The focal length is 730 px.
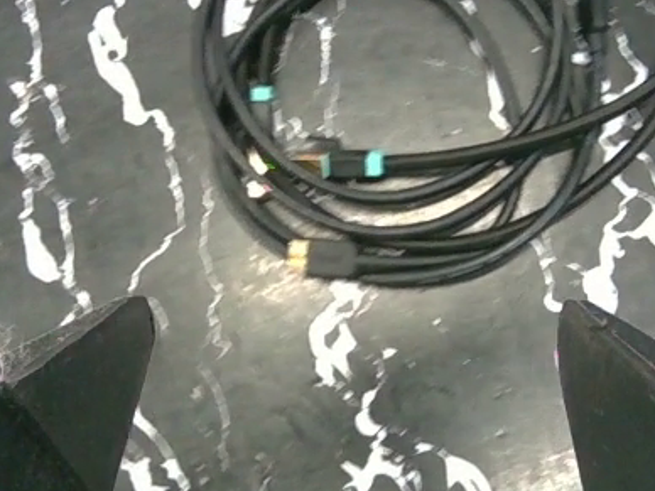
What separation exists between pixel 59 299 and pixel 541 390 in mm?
195

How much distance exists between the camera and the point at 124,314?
0.14 metres

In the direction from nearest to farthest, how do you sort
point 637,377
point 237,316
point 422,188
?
1. point 637,377
2. point 422,188
3. point 237,316

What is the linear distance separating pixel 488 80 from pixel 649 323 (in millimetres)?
114

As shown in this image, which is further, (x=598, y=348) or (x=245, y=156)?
(x=245, y=156)

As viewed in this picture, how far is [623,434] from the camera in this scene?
10.6 cm

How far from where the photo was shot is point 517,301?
11.08 inches

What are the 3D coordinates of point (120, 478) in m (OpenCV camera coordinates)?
(-0.081, 0.092, 0.297)

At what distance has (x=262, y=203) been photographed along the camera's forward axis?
0.29m

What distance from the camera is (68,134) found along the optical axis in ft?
1.02

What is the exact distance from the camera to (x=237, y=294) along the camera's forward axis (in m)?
0.30

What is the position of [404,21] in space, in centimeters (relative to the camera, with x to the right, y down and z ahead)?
(3.2, -9.2, 29.5)

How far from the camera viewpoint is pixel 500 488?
277 millimetres

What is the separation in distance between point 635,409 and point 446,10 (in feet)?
0.74

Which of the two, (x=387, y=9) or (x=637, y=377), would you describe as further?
(x=387, y=9)

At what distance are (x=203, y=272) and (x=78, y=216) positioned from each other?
0.188ft

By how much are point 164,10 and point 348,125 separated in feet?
0.30

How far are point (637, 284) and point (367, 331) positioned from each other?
10.7 cm

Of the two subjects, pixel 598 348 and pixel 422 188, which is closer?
pixel 598 348

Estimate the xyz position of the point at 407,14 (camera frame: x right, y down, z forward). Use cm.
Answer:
(3.3, -9.4, 29.5)

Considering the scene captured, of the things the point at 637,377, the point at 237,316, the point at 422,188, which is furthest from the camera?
the point at 237,316

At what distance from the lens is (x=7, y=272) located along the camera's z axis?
30.9 cm

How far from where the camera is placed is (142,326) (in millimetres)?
152
